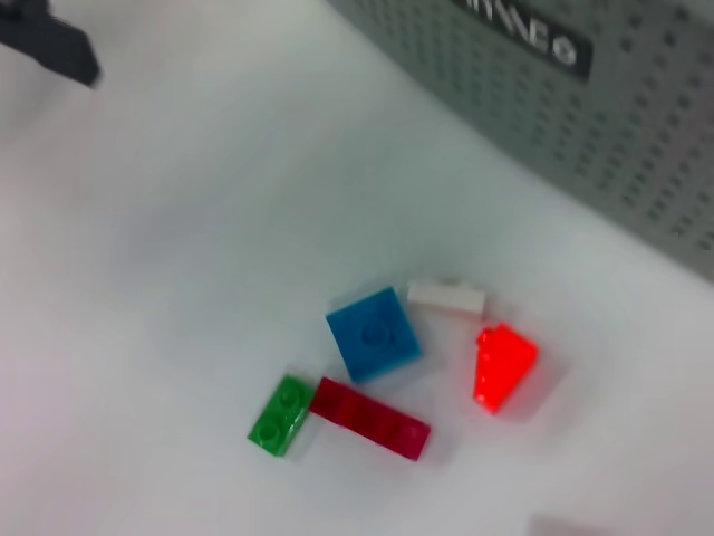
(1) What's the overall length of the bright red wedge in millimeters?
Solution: 30 millimetres
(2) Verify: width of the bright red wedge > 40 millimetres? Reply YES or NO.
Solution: NO
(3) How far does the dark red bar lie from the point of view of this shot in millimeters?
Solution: 276 millimetres
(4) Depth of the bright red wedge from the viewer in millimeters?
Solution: 269 millimetres
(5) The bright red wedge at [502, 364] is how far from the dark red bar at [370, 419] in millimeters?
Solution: 58 millimetres
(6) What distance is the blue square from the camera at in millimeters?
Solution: 283 millimetres
